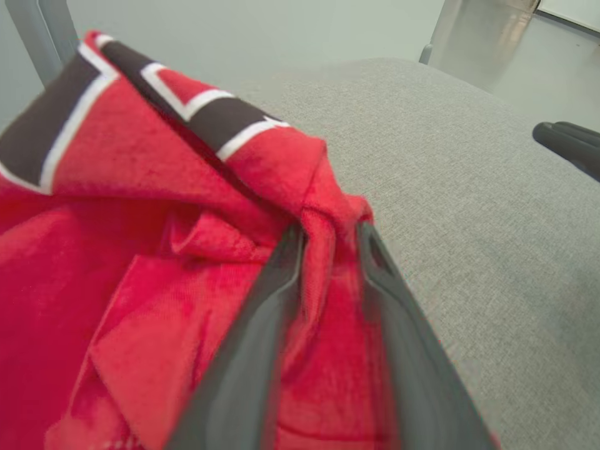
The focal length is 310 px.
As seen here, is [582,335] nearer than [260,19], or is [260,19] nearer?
[582,335]

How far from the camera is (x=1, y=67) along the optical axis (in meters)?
0.43

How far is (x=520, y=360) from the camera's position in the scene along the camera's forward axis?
163 mm

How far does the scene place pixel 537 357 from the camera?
0.543ft

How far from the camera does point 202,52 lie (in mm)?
585

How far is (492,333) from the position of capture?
170mm

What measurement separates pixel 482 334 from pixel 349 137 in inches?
7.48

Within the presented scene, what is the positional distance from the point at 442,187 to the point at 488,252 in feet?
0.21

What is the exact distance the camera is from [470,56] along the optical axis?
5.865ft

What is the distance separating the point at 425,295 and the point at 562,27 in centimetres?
409.2

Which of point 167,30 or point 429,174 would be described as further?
point 167,30

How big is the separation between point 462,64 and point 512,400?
80.58 inches

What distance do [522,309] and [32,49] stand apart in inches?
26.01

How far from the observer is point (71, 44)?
1.534ft

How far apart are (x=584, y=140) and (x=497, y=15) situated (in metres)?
3.56

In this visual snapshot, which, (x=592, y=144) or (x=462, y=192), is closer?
(x=592, y=144)

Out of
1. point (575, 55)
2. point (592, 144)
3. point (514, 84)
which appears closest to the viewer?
point (592, 144)

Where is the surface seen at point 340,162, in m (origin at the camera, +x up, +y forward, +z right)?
(0.052, 0.249, 0.034)

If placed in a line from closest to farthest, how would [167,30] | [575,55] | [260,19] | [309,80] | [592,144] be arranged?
[592,144], [309,80], [167,30], [260,19], [575,55]

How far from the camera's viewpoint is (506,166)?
282mm

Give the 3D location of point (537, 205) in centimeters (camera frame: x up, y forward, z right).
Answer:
(1.7, 25.1, 20.9)

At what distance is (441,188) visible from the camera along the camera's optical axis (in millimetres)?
245

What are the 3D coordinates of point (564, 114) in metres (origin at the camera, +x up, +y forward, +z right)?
(0.559, 1.395, 1.331)
